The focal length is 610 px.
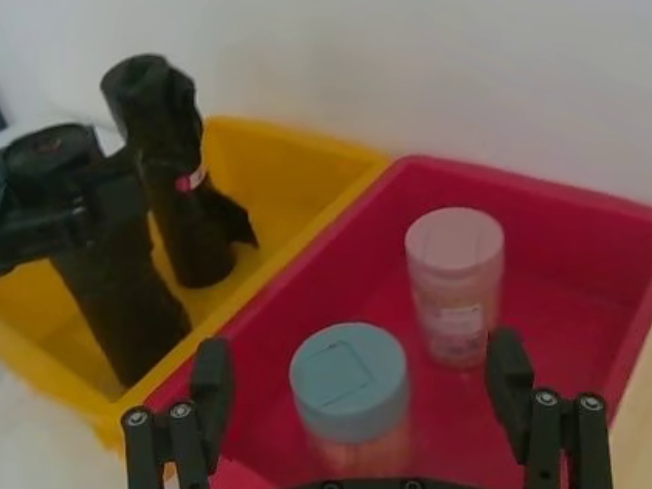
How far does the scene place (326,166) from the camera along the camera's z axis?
43.5 centimetres

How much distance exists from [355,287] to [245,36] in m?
0.21

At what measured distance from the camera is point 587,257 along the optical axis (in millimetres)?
354

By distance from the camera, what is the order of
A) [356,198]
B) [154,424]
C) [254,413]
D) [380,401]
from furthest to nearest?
[356,198]
[254,413]
[380,401]
[154,424]

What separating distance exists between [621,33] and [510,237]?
136 millimetres

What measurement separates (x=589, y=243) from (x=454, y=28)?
0.480ft

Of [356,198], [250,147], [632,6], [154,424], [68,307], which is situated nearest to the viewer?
[154,424]

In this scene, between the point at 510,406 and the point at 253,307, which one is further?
the point at 253,307

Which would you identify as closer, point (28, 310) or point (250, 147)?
point (28, 310)

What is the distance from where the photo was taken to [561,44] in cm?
31.3

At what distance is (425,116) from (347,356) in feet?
0.64

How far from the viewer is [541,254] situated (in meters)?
0.37

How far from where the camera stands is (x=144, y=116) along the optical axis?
0.34 meters

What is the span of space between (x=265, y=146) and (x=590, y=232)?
0.24m

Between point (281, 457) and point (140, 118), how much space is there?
20.1 centimetres

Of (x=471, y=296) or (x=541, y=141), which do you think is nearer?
(x=471, y=296)

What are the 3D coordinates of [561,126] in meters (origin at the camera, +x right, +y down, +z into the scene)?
(0.134, -0.067, 0.341)

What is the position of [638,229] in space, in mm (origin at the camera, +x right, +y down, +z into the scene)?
(168, -8, 324)

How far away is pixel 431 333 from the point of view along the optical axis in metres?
0.33

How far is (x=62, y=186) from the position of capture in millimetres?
268

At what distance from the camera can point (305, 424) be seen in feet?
0.85

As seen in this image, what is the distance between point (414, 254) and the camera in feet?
1.01

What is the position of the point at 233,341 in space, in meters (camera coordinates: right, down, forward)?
(-0.045, 0.047, 0.300)
